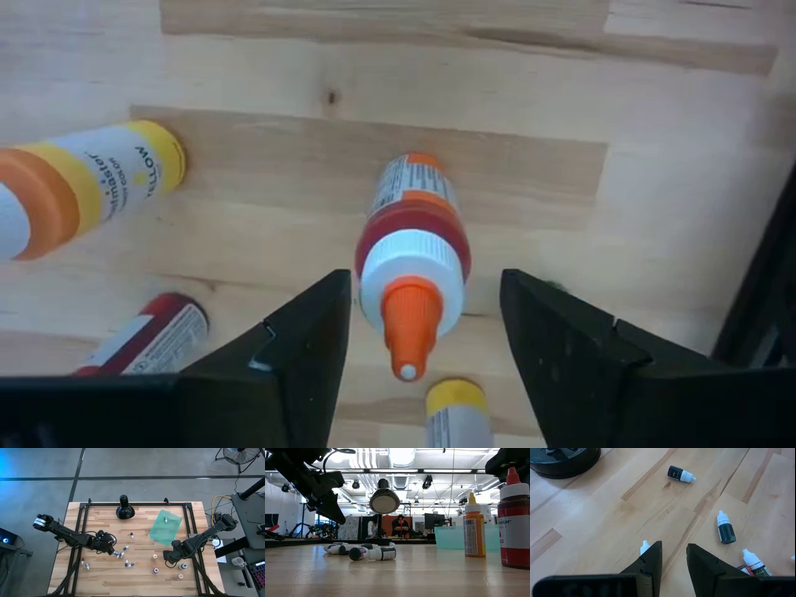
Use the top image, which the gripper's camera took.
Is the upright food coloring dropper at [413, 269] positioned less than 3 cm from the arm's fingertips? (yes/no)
yes

